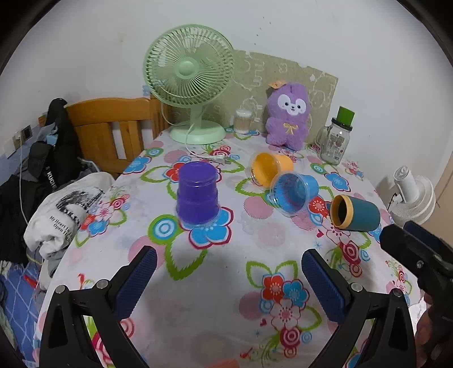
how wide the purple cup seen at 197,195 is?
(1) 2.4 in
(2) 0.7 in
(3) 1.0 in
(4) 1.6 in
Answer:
(1) 2.4 in
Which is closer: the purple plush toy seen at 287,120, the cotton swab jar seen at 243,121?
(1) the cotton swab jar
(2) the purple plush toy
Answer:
(2) the purple plush toy
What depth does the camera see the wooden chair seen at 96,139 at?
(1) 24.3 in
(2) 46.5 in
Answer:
(1) 24.3 in
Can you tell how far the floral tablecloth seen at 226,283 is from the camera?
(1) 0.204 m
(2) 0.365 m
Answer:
(1) 0.204 m
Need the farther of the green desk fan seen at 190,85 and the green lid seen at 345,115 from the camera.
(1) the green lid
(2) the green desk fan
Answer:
(1) the green lid
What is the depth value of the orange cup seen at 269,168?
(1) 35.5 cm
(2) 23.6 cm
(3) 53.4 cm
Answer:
(1) 35.5 cm
